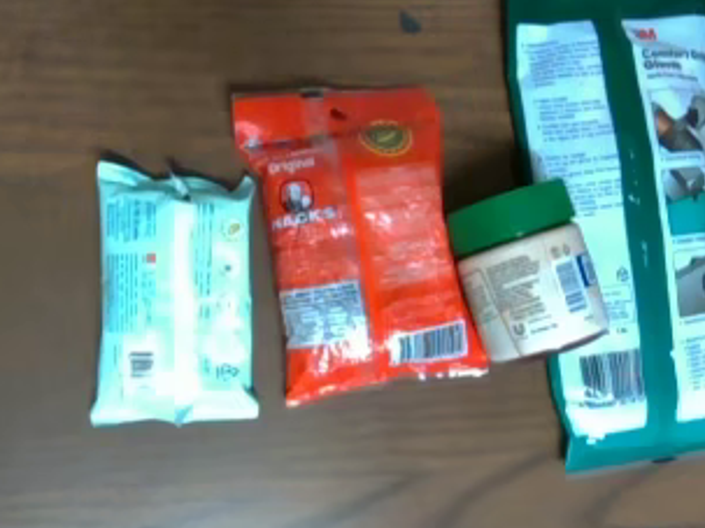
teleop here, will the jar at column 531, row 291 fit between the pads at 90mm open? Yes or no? Yes
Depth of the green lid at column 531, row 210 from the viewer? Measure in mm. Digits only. 374
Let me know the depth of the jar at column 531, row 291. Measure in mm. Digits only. 373
